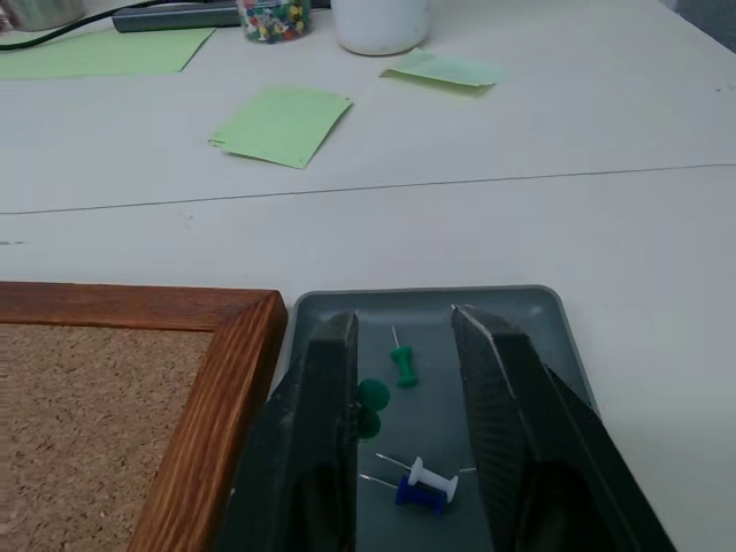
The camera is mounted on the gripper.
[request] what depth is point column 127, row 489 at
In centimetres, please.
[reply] Its depth is about 12.6 centimetres.
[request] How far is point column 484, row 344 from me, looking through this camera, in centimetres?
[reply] Approximately 7.7 centimetres.
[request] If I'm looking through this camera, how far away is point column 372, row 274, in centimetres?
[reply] 19.3 centimetres from the camera.
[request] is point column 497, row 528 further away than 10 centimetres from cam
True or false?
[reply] false
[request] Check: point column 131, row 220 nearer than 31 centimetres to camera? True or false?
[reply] true
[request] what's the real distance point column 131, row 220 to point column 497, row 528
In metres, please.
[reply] Roughly 0.220 metres in a straight line.
